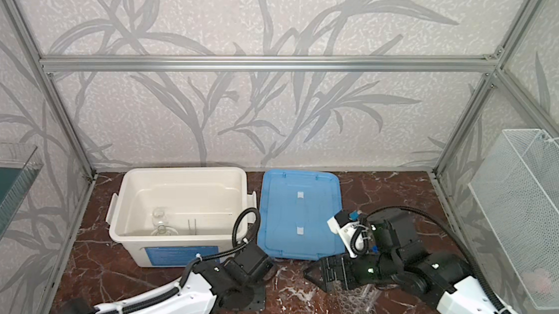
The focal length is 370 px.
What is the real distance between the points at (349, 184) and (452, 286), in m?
0.721
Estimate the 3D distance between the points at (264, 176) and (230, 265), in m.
0.575
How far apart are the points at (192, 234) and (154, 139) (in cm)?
35.1
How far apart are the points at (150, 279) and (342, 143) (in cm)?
73.1
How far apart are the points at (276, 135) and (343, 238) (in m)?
0.566
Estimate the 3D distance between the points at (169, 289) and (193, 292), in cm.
3.6
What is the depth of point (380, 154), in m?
1.252
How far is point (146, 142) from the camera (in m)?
1.193
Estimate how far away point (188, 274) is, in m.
0.587
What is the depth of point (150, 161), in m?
1.259
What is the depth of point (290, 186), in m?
1.196
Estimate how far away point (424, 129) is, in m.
1.169
